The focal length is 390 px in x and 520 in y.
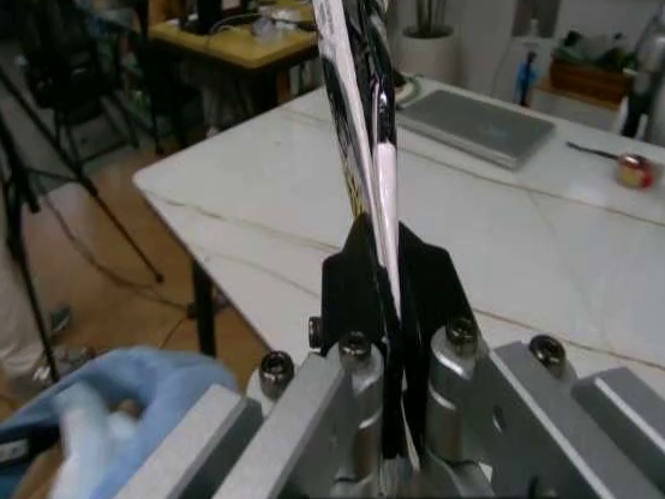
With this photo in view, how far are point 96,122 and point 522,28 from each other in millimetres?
3227

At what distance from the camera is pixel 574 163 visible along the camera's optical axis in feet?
2.482

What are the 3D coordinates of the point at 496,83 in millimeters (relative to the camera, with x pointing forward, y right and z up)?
(2732, 1168, 888)

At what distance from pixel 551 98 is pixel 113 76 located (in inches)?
122.14

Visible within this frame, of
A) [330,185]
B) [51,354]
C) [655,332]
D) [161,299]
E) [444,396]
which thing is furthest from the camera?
[161,299]

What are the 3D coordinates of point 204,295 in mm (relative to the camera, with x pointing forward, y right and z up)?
(943, -308, -83)

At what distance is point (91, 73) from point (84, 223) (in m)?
1.228

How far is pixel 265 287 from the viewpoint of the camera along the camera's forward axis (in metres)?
0.584

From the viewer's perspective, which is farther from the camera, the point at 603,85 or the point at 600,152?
the point at 603,85

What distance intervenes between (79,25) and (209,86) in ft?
4.868

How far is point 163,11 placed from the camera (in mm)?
2200

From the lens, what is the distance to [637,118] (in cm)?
91.3

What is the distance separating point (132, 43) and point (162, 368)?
3.047 metres

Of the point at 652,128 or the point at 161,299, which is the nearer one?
the point at 652,128

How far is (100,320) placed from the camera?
1713 mm

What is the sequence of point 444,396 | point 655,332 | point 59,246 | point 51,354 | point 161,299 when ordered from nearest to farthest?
point 444,396 < point 655,332 < point 51,354 < point 161,299 < point 59,246

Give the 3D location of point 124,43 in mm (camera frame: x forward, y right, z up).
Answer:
(2929, -1587, 1176)

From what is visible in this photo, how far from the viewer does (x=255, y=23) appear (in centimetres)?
171.6

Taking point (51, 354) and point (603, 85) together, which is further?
point (603, 85)

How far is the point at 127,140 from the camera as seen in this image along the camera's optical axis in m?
2.985

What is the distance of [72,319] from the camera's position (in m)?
1.722

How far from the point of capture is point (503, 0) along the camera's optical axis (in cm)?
251.1

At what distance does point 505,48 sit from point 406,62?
680mm
